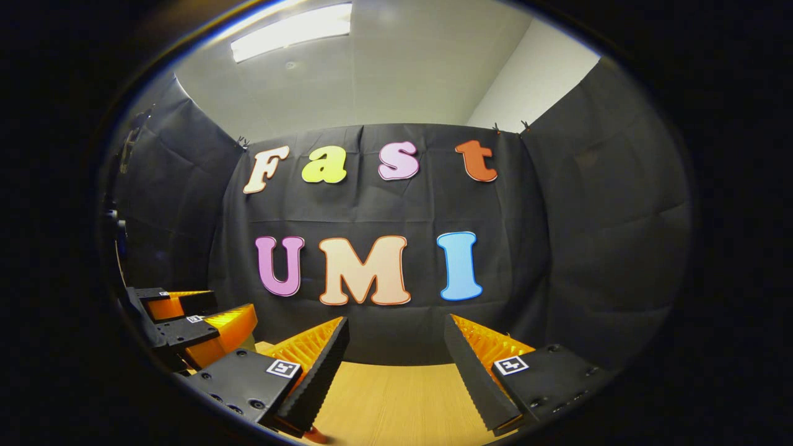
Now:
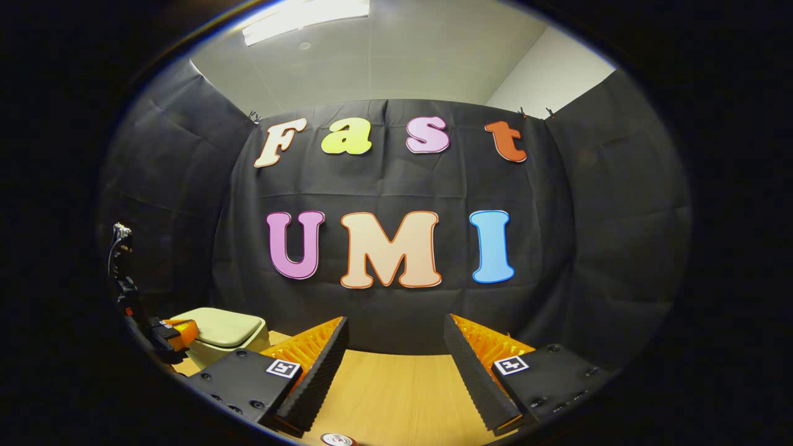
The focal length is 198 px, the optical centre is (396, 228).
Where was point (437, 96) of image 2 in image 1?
[414, 117]
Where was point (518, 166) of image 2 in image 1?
[487, 186]
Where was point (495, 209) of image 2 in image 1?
[463, 231]
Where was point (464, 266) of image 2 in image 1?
[433, 284]
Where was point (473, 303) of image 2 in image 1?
[442, 319]
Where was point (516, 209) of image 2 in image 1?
[484, 229]
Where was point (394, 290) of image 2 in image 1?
[368, 306]
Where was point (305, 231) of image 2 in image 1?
[288, 255]
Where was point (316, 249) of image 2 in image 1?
[298, 271]
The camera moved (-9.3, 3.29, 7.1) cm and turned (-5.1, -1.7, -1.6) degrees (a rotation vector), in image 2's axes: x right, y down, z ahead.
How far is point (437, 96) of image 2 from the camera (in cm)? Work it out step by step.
In image 1: (414, 117)
Lens distortion: too large to triangulate
Depth by eye: about 193.5 cm
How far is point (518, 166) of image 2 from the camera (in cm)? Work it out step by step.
In image 1: (487, 186)
Lens distortion: too large to triangulate
Depth by eye: about 73.7 cm
